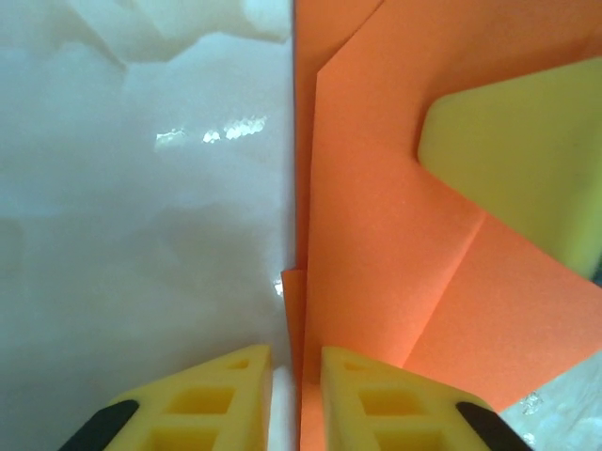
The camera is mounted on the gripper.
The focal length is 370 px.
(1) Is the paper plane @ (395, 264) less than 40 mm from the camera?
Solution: No.
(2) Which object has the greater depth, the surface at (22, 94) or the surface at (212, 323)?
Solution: surface at (212, 323)
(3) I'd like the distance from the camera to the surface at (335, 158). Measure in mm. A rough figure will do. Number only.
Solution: 87
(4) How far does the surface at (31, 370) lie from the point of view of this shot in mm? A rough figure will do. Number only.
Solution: 70
